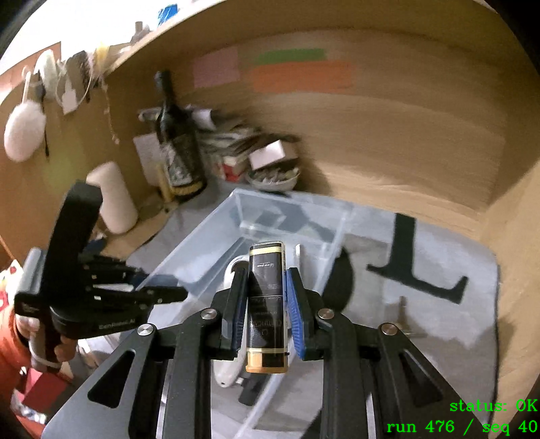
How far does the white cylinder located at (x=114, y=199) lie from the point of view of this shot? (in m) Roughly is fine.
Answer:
0.32
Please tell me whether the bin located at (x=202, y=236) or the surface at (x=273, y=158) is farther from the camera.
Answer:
surface at (x=273, y=158)
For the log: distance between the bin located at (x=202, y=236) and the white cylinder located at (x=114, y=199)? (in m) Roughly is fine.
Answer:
0.24
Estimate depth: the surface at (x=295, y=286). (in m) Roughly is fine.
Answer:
0.10
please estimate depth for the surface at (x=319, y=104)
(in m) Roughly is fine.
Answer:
0.32
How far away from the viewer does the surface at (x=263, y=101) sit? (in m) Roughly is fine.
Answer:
0.36
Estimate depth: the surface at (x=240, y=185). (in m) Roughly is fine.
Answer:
0.38
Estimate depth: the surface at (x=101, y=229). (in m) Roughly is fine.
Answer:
0.35
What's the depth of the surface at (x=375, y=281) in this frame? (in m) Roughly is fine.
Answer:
0.23
